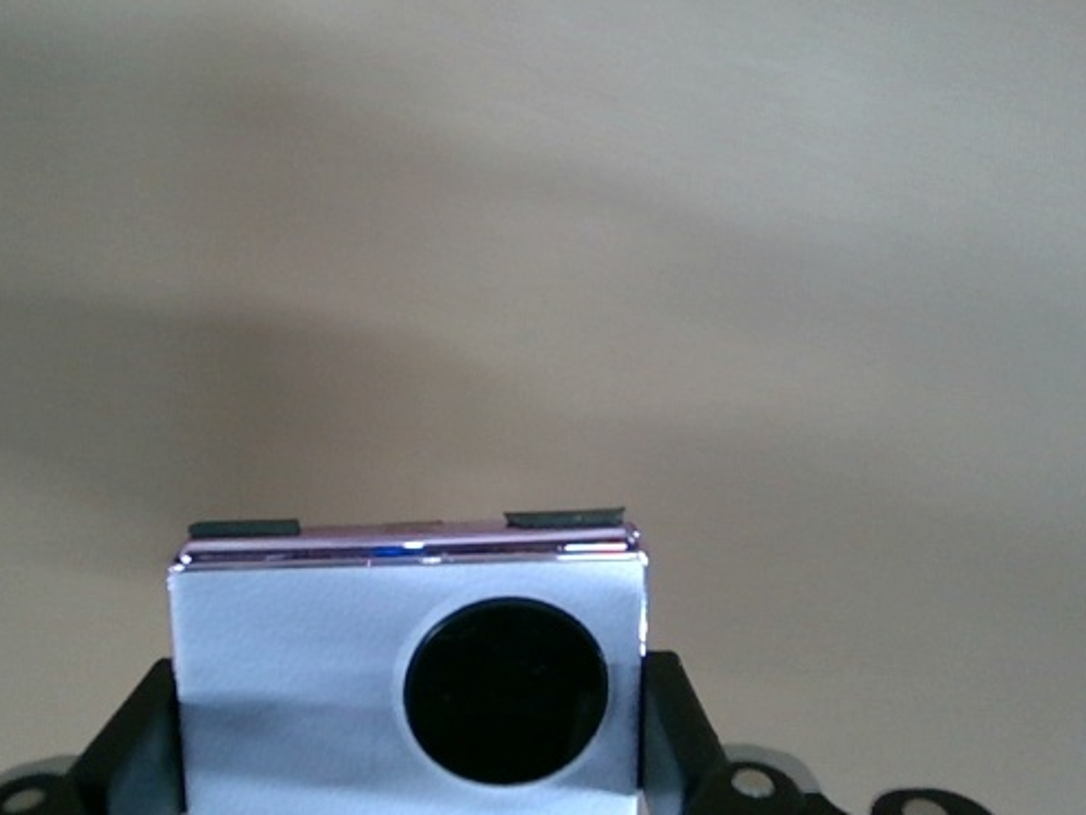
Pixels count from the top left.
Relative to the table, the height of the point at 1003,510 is 0.000 m.
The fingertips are 0.118 m off the table.
